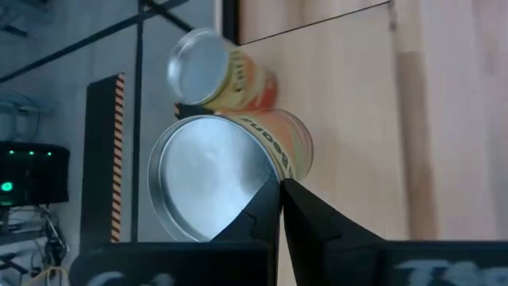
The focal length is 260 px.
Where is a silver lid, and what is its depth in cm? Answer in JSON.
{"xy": [198, 63], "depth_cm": 22.3}
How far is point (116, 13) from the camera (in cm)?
193.7
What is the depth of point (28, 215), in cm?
217.4
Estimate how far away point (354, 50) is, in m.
0.258
